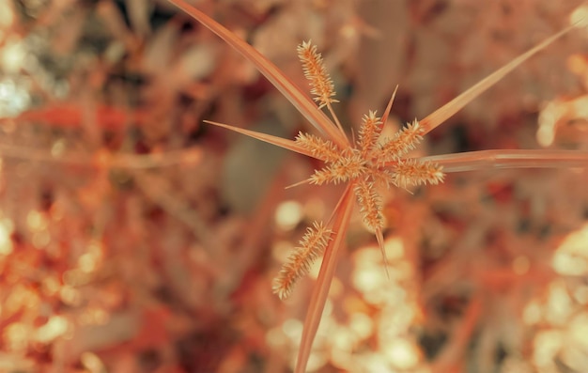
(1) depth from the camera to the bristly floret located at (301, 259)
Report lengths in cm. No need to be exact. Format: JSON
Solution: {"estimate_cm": 17}
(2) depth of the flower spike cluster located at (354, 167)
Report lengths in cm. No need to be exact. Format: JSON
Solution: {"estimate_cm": 18}
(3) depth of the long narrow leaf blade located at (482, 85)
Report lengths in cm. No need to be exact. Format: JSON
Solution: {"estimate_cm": 17}
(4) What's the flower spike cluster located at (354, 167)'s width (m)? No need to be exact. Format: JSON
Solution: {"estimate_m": 0.03}
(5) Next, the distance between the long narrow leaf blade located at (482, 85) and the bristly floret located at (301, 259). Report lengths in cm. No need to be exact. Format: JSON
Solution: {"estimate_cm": 5}
